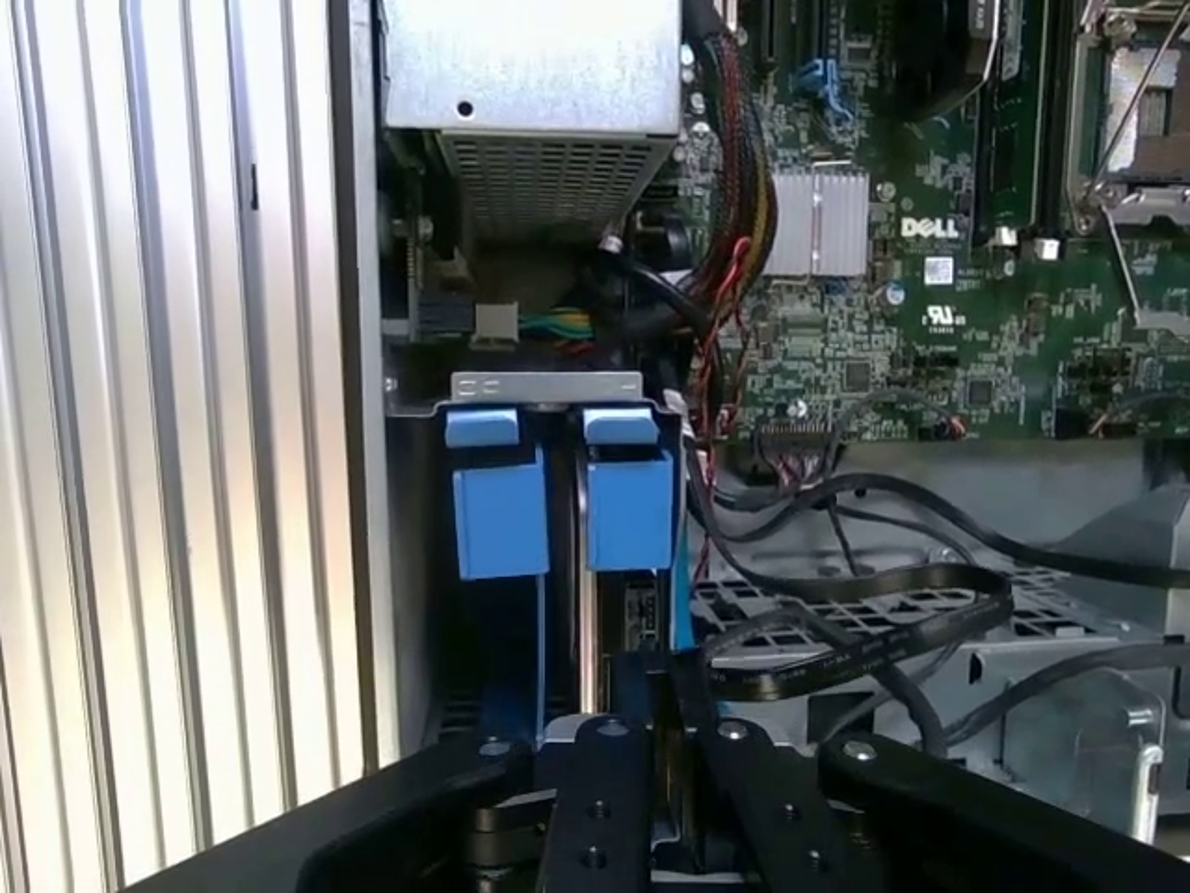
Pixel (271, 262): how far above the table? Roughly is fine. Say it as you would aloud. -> Zero centimetres.
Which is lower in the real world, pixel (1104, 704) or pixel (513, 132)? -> Pixel (1104, 704).
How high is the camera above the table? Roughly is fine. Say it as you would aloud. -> Thirty-two centimetres.
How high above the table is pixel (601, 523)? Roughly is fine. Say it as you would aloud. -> Fifteen centimetres.
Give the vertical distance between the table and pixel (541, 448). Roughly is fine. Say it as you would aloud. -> Fourteen centimetres.
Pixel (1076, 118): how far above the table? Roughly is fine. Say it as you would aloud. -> Two centimetres.
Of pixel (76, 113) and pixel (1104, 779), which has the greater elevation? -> Pixel (1104, 779).
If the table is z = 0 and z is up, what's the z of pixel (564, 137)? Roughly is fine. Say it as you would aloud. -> Sixteen centimetres.
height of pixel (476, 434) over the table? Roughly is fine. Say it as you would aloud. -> Fifteen centimetres.
